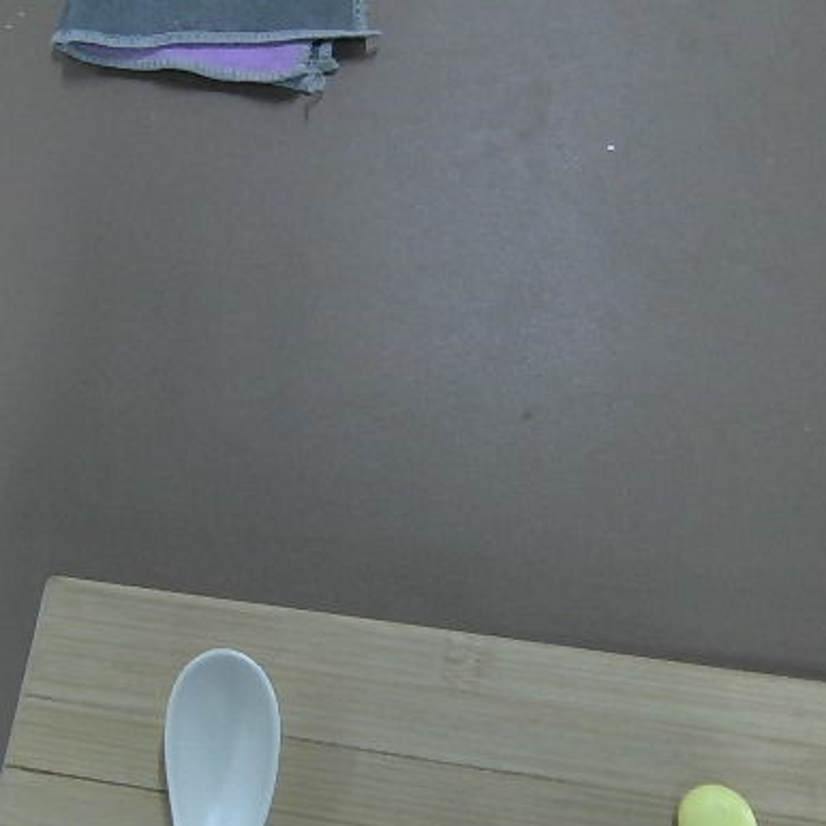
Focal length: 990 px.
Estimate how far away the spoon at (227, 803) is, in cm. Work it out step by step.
Real span ≈ 3.0 cm
Edges: (170, 803), (268, 803)
Span in pixels = 268 - 170 = 98 px
Depth = focal length × real span / span in pixels = 990 × 3.0 / 98 = 30.3 cm
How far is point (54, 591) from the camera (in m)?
0.340
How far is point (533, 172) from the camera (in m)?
0.402
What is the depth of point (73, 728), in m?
0.324
